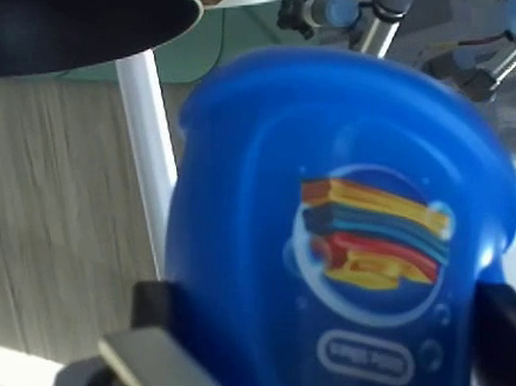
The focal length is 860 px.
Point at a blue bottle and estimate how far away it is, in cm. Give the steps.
Location: (343, 215)
Edges: (165, 270), (472, 294)
Span in pixels = sqrt((472 - 165)^2 + (294 - 270)^2) = 308 px
Physical span ≈ 5.4 cm
Depth = focal length * physical span / span in pixels = 860 * 5.4 / 308 = 15.1 cm
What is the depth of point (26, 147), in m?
2.875
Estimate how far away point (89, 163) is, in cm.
310.6
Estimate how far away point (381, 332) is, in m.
0.142
